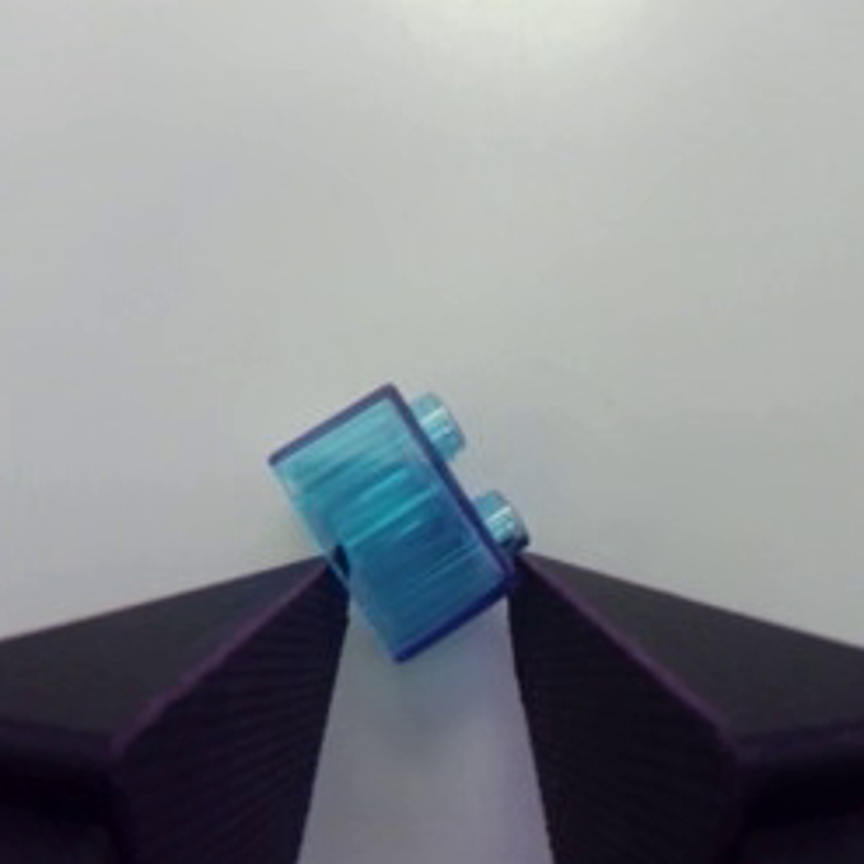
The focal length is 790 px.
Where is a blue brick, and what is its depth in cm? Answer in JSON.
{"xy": [383, 519], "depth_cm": 10.4}
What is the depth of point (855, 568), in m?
0.121
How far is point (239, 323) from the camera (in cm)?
13.7
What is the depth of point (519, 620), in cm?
10.4
